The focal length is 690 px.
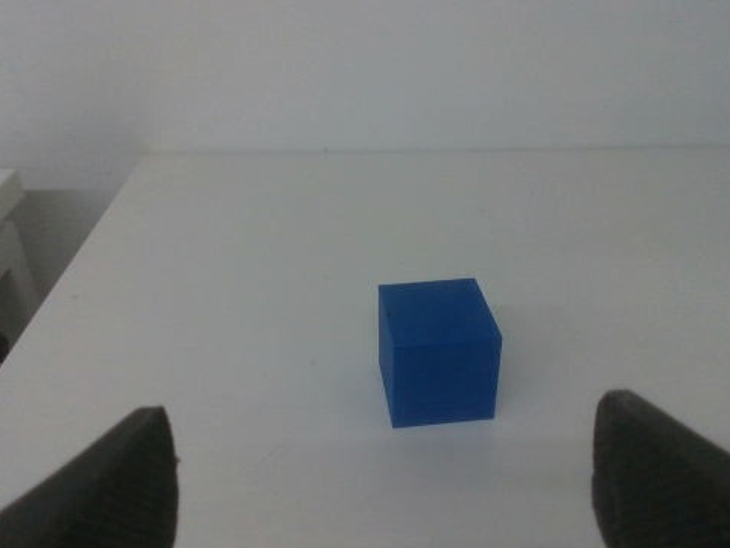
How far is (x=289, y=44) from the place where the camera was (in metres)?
0.59

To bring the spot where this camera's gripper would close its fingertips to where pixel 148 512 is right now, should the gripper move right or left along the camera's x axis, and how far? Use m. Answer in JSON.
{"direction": "left", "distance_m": 0.038}

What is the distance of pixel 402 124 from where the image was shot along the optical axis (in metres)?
0.62

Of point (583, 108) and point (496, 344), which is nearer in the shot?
point (496, 344)

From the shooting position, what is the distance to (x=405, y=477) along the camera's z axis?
310 millimetres

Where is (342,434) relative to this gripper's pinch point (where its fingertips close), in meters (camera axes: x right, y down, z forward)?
(-0.015, 0.047, 0.214)

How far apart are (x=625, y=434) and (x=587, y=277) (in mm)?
362

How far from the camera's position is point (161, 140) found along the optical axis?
25.06 inches

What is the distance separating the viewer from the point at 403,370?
0.31 meters

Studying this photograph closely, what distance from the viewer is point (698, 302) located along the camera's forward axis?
16.61 inches

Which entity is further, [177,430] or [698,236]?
[698,236]

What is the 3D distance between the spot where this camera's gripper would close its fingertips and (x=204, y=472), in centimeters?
21.9

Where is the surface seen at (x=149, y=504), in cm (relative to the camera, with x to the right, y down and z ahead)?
(-3.3, 3.6, 10.7)

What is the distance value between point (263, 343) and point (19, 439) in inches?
5.20

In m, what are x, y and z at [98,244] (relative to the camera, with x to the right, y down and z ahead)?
(-0.195, -0.022, 0.506)

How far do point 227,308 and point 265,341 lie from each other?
45 millimetres

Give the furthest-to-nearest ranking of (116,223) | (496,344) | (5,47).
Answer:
(5,47) > (116,223) > (496,344)

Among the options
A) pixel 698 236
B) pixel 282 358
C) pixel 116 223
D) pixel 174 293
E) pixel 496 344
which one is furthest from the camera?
pixel 116 223

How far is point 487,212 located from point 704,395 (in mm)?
228

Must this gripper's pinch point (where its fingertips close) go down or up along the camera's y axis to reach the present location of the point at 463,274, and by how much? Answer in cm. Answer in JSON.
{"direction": "up", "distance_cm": 3.1}

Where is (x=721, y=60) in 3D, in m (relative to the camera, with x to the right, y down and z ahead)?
(0.306, -0.183, 0.593)

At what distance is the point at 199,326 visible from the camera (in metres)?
0.41

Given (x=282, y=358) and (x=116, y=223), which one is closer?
(x=282, y=358)

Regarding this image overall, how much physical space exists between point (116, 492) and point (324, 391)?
0.27m

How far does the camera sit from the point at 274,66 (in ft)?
1.97

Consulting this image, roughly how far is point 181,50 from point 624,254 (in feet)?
1.30

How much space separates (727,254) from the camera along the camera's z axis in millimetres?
471
